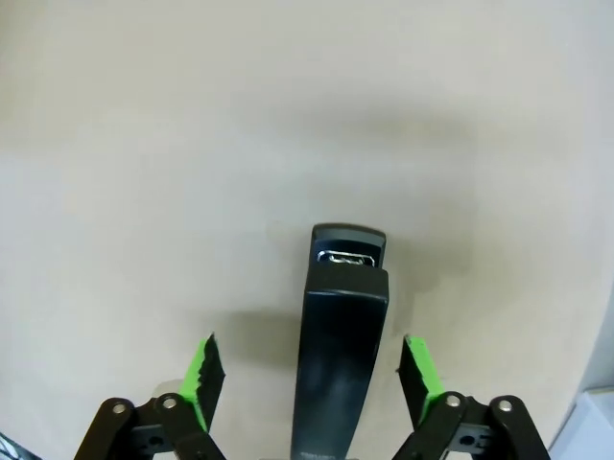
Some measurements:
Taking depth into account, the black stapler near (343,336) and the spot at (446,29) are 5.4 inches apart.
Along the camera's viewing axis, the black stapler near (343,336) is 4.4 inches out.
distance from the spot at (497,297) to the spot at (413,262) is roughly 2.0 inches
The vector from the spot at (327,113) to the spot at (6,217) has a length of 8.9 inches.
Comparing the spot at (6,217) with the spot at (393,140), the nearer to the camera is the spot at (393,140).
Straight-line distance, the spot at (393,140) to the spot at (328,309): 3.1 inches.
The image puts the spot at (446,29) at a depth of 5.1 inches.
